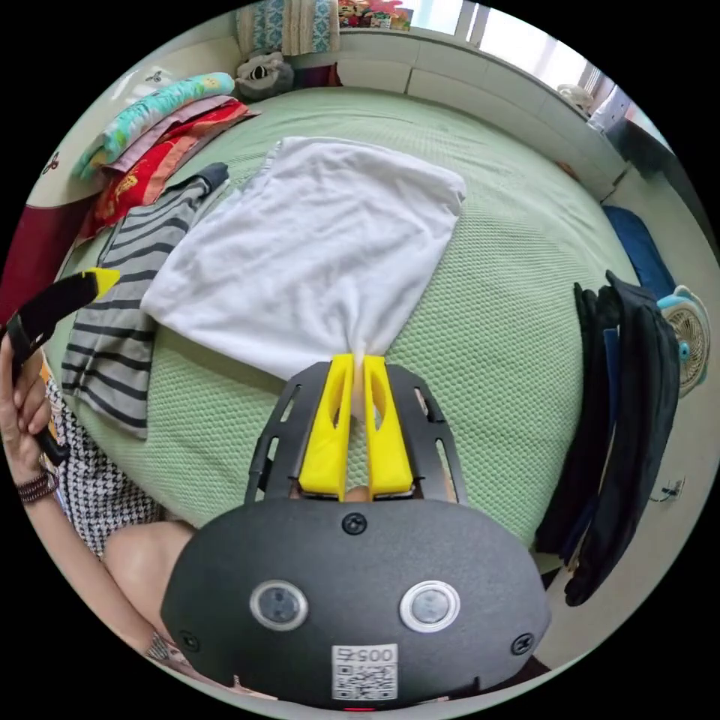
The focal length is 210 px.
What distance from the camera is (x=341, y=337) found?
18.7cm

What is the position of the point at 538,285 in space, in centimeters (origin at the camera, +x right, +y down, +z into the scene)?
(25.1, -11.3, 22.4)

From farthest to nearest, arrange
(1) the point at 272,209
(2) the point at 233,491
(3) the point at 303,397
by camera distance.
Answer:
1. (1) the point at 272,209
2. (2) the point at 233,491
3. (3) the point at 303,397

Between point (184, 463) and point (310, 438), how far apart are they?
227mm

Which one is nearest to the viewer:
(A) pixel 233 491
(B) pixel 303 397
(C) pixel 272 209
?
(B) pixel 303 397

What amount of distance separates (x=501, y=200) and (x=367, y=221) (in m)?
0.286

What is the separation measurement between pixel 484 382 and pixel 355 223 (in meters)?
0.228

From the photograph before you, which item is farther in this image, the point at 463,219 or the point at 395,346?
the point at 463,219

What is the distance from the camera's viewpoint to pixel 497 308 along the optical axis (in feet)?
0.695

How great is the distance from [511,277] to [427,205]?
0.148m

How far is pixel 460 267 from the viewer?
0.722 feet

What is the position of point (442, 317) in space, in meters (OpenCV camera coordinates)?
(0.084, -0.050, 0.209)

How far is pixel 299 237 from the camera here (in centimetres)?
20.7

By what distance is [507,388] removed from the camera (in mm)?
193

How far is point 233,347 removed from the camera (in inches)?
6.93

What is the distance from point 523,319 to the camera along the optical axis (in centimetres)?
21.0

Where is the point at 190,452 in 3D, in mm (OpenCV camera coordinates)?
(-190, 97, 174)

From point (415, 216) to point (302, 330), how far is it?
204 mm

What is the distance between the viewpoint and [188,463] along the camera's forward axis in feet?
0.566

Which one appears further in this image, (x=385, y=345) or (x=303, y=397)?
(x=385, y=345)

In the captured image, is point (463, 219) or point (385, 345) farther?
point (463, 219)

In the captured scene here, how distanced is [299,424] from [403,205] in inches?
11.30

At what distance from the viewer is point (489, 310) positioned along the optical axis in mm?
212
